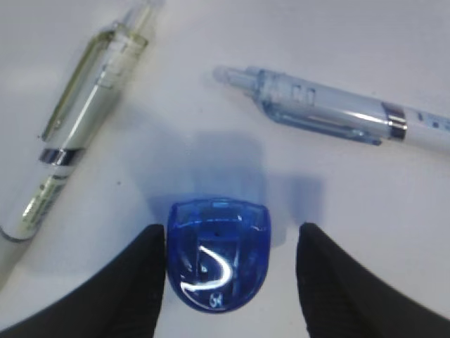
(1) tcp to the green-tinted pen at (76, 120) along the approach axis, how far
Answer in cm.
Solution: 0.9
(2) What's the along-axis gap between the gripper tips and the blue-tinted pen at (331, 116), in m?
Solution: 0.011
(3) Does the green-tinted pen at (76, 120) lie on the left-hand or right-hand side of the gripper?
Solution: left
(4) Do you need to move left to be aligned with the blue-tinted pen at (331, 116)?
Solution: No.
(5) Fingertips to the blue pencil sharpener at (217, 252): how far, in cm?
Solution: 0.5
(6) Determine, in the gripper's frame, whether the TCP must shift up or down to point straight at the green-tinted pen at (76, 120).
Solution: up
